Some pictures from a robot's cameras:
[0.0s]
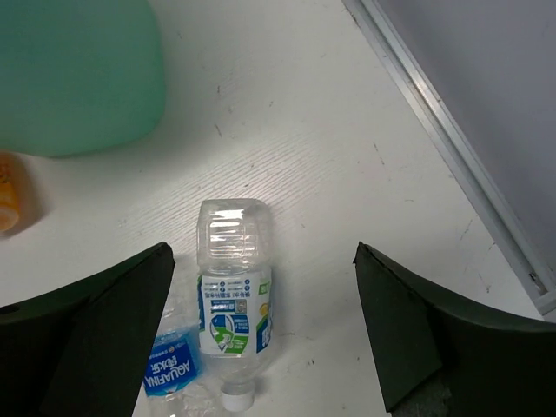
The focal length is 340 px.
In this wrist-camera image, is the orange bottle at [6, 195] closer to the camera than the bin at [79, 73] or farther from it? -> Farther
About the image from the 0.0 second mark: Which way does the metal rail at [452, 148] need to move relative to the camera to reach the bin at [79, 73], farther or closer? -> Closer
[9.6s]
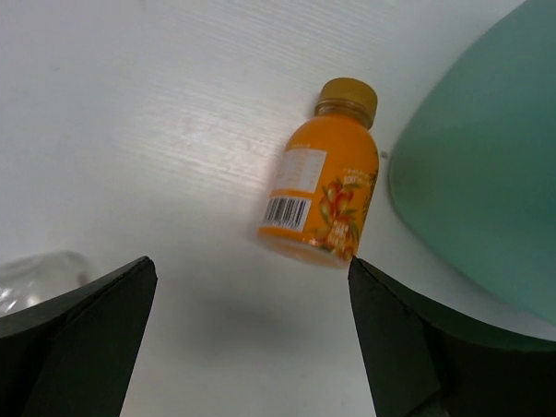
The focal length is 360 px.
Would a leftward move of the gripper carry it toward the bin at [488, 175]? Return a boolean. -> False
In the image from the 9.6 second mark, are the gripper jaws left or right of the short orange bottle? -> Left
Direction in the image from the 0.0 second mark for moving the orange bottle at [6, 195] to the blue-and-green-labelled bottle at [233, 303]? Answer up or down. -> Down
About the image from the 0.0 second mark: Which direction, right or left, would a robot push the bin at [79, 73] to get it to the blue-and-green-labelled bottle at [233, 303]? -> Right
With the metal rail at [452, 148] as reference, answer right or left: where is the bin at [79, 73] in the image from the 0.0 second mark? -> Left
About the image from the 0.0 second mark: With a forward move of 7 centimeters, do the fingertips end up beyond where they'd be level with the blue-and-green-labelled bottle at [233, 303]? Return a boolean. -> True
